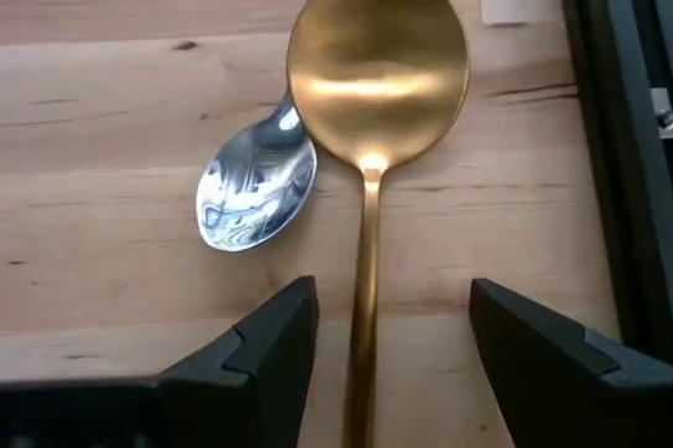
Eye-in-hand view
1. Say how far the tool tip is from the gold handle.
I estimate 3.3 centimeters.
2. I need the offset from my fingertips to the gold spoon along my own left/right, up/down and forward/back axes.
Should be 0.7 centimeters to the left, 6.1 centimeters up and 2.4 centimeters forward.
